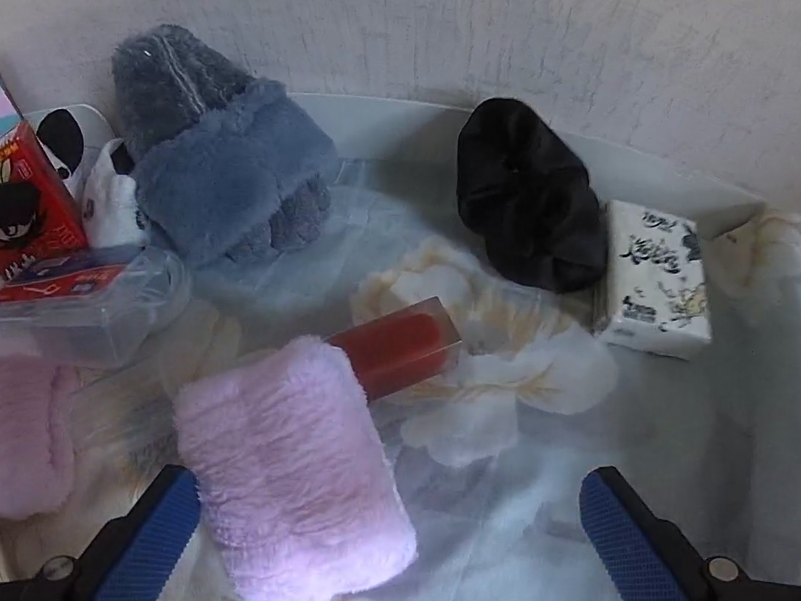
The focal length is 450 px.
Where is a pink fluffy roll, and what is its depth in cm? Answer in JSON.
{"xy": [298, 472], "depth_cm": 10.0}
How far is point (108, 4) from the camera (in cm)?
15.2
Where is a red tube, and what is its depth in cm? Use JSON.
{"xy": [402, 346], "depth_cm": 14.6}
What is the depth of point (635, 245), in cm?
15.5
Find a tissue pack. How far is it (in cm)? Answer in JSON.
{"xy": [656, 280], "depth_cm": 14.7}
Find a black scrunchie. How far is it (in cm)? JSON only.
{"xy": [526, 214], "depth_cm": 14.8}
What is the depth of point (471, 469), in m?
0.140
